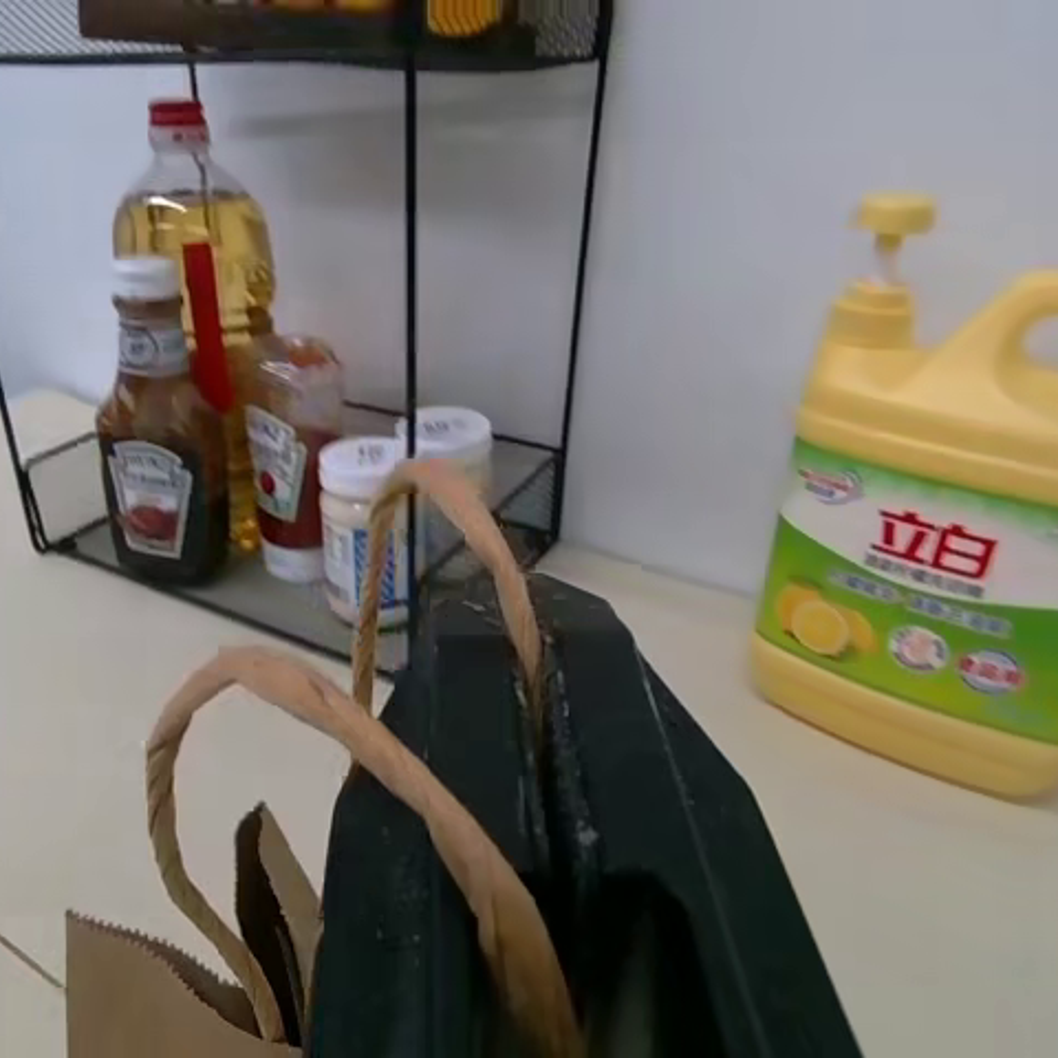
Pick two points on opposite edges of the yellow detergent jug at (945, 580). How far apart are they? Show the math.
Physical span ≈ 22.1 cm
Endpoints: (892, 757), (1039, 275)
Span in the image = √((1039 − 892)² + (757 − 275)²) = 504 px
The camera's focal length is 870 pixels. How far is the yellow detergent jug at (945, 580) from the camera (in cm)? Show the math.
Distance from the camera = focal length × physical span / span in the image = 870 × 22.1 / 504 = 38.1 cm
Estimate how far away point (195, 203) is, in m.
0.505
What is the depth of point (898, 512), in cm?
36.9
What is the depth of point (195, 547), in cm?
52.0
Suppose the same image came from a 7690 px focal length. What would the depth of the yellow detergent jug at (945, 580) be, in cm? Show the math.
Distance from the camera = focal length × physical span / span in the image = 7690 × 22.1 / 504 = 337.2 cm
